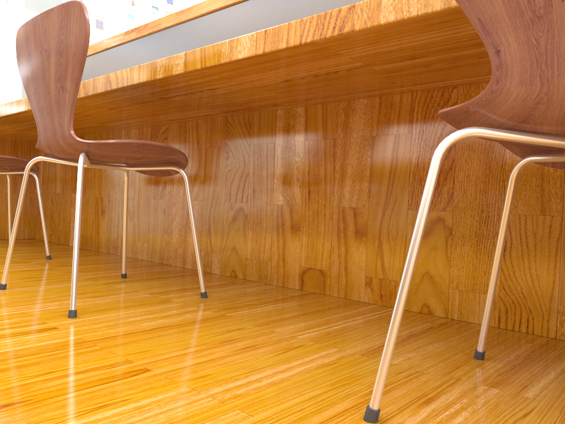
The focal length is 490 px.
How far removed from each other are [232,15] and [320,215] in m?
0.85

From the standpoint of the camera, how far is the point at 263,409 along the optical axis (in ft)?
2.02

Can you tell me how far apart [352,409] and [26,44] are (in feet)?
3.78

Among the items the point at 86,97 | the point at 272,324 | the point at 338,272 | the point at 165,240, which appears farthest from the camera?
the point at 165,240

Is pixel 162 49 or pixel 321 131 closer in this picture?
pixel 321 131

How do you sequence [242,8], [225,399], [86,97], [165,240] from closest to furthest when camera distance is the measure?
[225,399]
[86,97]
[242,8]
[165,240]

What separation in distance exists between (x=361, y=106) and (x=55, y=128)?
2.59ft

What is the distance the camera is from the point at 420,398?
2.21 feet

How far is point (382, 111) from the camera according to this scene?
51.4 inches

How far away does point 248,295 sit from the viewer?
1.37 m

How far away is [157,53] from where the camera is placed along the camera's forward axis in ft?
6.85

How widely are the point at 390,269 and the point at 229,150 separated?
2.38ft

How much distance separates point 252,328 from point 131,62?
5.39 feet

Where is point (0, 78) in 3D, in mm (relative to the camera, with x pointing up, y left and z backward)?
(2924, 6192, -10736)

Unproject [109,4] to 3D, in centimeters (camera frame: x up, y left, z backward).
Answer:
(352, 293, -830)

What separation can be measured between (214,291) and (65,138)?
571 millimetres

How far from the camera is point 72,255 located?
2.12 m

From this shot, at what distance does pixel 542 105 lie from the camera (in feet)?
1.70

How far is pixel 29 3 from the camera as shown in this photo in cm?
734

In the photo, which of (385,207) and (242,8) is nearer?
(385,207)

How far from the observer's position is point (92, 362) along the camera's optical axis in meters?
0.76

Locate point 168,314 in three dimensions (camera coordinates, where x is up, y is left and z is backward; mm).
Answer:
(-231, 257, -1105)

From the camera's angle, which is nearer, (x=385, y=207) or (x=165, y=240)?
(x=385, y=207)
